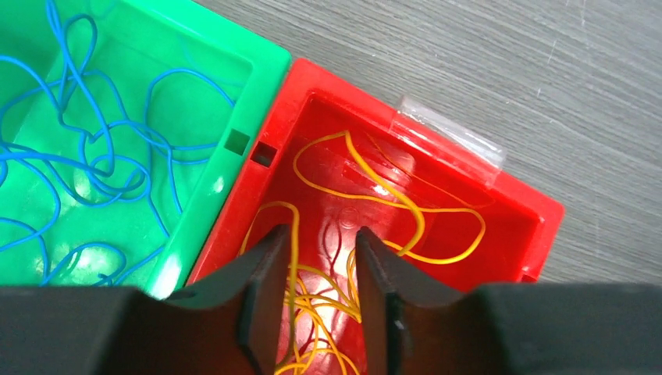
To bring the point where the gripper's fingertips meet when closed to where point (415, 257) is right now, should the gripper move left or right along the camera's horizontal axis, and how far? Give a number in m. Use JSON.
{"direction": "right", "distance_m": 0.052}

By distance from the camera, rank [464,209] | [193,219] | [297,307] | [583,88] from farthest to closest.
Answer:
1. [583,88]
2. [297,307]
3. [464,209]
4. [193,219]

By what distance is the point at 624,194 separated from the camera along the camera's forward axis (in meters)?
0.229

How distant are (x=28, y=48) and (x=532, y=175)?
277 millimetres

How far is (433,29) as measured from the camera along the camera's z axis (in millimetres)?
202

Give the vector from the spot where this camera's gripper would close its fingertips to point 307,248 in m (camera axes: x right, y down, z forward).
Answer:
(-0.008, 0.014, 0.041)

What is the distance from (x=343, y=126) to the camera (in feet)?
0.419

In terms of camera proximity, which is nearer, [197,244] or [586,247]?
[197,244]

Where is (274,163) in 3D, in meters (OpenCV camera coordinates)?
(-0.017, -0.009, 0.111)

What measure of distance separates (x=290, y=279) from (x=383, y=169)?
7.7 centimetres

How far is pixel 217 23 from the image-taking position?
0.107m

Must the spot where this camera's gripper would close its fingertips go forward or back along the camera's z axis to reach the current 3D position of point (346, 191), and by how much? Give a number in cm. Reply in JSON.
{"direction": "forward", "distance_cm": 4.3}

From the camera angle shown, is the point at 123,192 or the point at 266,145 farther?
the point at 123,192

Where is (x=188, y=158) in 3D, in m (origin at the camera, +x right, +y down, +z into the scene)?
(-0.073, -0.018, 0.177)

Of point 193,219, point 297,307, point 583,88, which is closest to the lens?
point 193,219

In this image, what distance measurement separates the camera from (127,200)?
0.172 metres

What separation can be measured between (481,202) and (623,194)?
0.163 meters

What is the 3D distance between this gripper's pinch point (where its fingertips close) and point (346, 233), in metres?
0.047

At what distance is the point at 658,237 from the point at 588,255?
58 millimetres

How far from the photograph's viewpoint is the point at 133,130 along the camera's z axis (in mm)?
172

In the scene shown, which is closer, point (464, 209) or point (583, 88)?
point (464, 209)

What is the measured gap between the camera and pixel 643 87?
0.751ft

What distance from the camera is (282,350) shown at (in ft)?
0.616

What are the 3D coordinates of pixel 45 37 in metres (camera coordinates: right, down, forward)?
(-0.126, -0.069, 0.149)

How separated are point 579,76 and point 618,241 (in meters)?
0.116

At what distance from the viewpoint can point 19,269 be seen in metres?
0.165

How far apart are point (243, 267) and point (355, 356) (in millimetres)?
130
